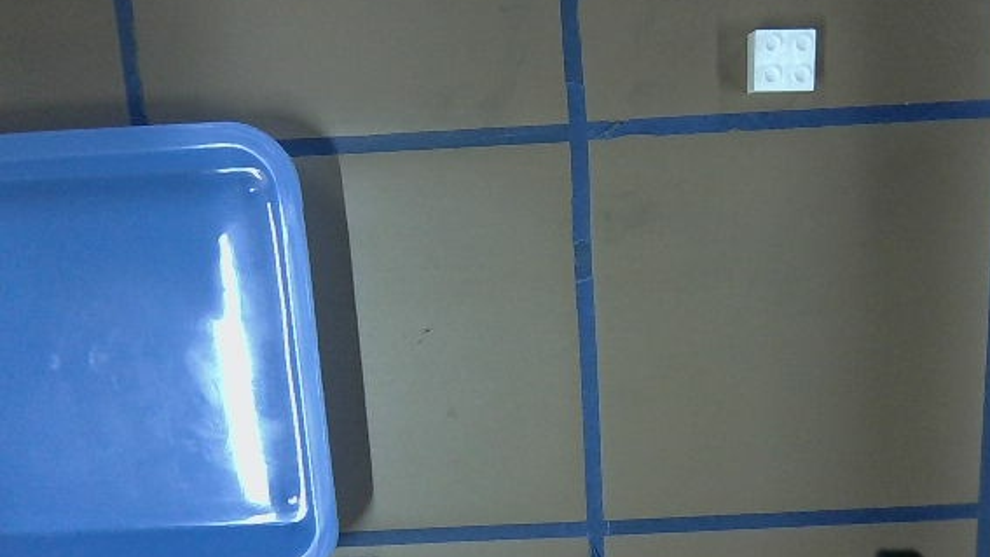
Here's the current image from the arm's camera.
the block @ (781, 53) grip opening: 3 cm.
